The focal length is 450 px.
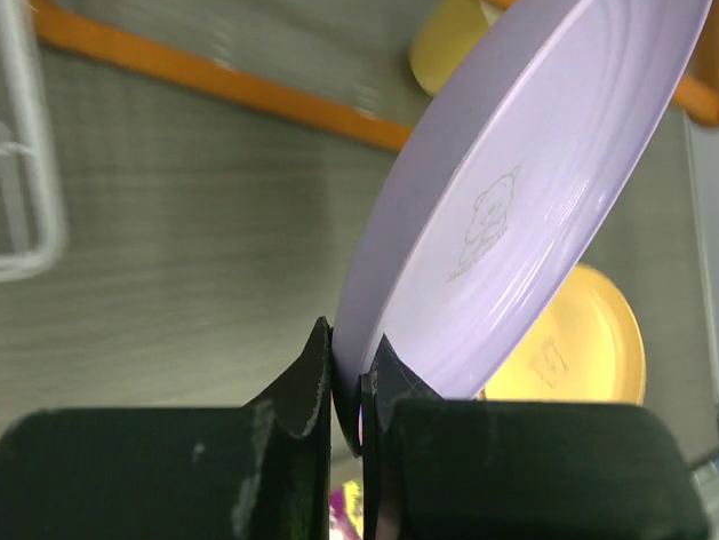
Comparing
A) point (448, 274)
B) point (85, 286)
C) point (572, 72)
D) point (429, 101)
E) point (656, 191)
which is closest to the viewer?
point (572, 72)

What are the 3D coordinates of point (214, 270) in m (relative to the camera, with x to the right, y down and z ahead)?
(-0.104, 0.000, 0.321)

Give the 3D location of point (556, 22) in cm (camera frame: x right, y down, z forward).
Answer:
(3.6, -4.5, 8.0)

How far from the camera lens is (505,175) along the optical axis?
6.66 inches

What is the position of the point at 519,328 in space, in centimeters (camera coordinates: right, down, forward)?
(8.2, 3.0, 22.9)

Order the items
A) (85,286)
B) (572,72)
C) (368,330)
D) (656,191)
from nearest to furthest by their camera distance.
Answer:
(368,330) < (572,72) < (85,286) < (656,191)

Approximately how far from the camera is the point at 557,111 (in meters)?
0.17

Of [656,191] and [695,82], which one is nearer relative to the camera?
[695,82]

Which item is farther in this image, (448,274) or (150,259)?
(150,259)

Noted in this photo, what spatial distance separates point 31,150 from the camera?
0.27 metres

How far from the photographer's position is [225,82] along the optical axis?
311 mm

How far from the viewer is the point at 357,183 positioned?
0.38m

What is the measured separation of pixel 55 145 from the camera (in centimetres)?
28.1

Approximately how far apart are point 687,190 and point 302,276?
0.57 m

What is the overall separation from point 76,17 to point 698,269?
0.74 metres

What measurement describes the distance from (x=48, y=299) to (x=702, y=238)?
2.485 ft

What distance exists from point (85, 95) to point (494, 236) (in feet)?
0.90

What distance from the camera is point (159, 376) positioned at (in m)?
0.30

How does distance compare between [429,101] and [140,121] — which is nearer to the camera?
[140,121]

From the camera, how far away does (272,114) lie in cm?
34.6

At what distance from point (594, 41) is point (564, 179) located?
0.217 feet

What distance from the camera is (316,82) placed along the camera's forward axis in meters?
0.36

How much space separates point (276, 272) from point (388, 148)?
0.457ft
